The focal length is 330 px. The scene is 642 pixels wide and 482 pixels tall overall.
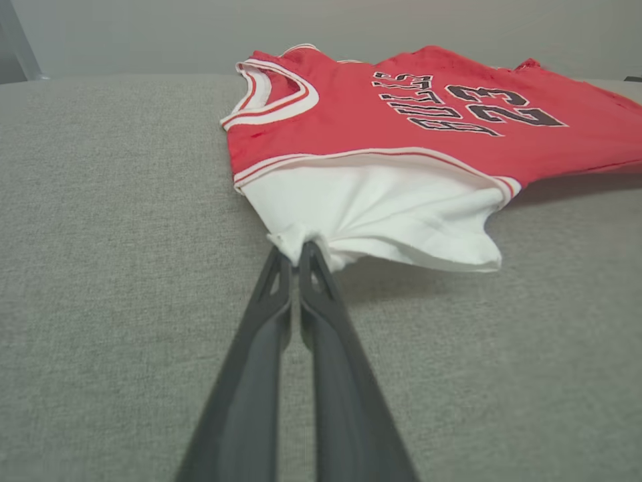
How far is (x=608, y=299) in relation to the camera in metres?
0.192

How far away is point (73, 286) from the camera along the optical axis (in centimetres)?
14.0

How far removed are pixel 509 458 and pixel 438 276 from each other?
8.2 centimetres

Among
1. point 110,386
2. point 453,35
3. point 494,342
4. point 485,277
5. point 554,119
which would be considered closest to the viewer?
point 110,386

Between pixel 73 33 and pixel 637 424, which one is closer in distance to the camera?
pixel 637 424

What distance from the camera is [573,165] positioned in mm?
237

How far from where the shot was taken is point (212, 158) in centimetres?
20.8

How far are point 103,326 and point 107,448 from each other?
0.048 metres

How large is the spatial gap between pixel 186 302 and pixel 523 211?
213mm

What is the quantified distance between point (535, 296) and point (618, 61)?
744 millimetres

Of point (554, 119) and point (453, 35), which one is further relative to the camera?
point (453, 35)

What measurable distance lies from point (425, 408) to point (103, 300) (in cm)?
14.7

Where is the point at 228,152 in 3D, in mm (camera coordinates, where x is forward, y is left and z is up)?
(215, 63, 60)

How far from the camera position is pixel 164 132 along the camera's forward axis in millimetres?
219

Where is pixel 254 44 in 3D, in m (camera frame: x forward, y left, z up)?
(0.482, 0.102, 0.303)

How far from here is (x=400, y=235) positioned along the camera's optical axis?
158 millimetres

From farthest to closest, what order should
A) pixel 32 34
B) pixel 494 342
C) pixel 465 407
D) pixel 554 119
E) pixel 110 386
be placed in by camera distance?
pixel 32 34 → pixel 554 119 → pixel 494 342 → pixel 465 407 → pixel 110 386

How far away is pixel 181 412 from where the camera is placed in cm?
12.1

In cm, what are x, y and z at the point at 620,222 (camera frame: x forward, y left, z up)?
(23.4, -20.1, 1.2)

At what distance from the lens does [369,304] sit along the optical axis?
163 millimetres

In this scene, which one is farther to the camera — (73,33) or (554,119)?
(73,33)

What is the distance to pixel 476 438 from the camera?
13.8 centimetres

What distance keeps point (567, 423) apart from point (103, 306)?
0.684ft
